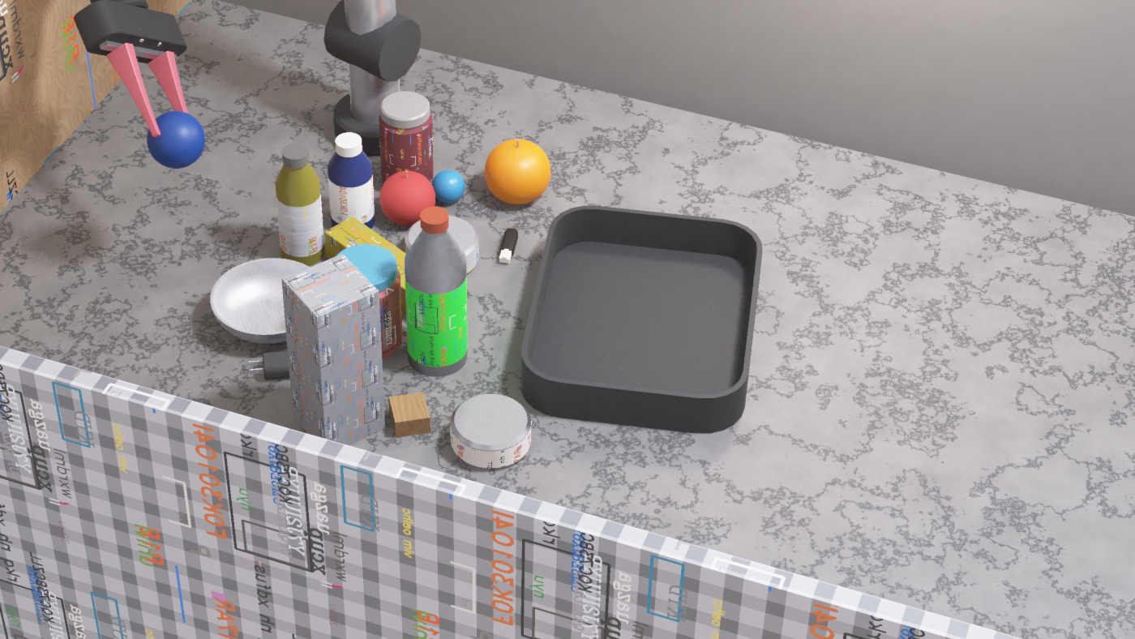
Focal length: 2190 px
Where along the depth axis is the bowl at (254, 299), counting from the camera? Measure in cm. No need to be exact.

247 centimetres

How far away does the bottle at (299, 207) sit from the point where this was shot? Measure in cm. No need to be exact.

247 centimetres

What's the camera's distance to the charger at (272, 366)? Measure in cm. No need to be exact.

237 centimetres

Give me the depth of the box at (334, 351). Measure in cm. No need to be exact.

221 centimetres

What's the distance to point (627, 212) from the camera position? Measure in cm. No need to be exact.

253 centimetres

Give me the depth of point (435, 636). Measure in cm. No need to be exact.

191 centimetres

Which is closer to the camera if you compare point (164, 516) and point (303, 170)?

Point (164, 516)

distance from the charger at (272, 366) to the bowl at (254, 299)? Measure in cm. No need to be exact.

13 centimetres

